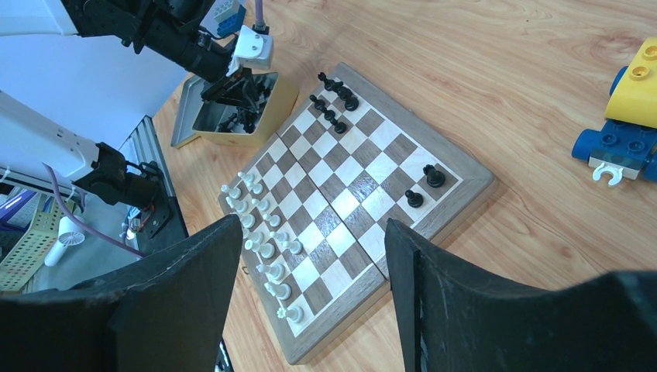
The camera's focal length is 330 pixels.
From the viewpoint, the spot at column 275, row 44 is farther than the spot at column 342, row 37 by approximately 11.0 cm.
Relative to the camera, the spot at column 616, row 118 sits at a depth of 23.7 cm.
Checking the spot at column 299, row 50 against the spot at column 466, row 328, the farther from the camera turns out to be the spot at column 299, row 50.
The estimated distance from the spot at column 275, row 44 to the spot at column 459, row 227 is 51.2 cm.
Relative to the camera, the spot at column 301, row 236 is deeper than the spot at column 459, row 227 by 7.7 cm.
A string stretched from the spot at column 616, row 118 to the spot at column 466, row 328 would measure 26.4 cm.
